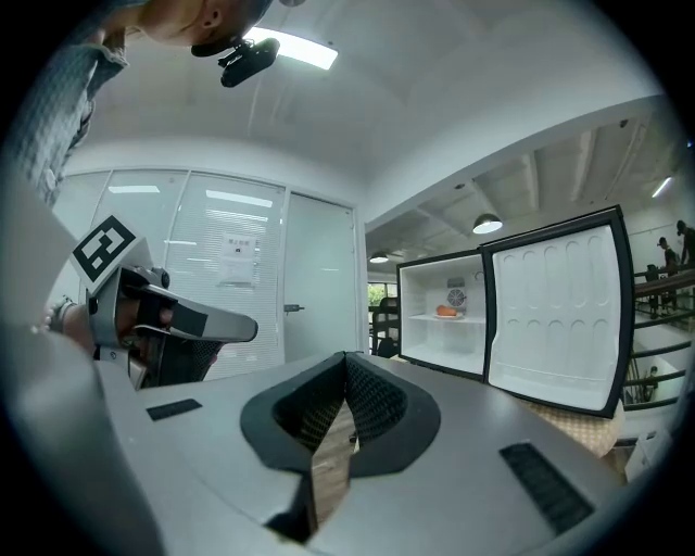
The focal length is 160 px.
From the lens, the spot at pixel (248, 236) is about 4.7 ft away.
In the comparison between the spot at pixel (302, 318) and the spot at pixel (244, 303), the closer to the camera is the spot at pixel (244, 303).
From the lens, the spot at pixel (300, 350) is about 5.2 ft away.
The actual distance between the spot at pixel (459, 169) and the spot at pixel (244, 303) is close to 7.5 ft.
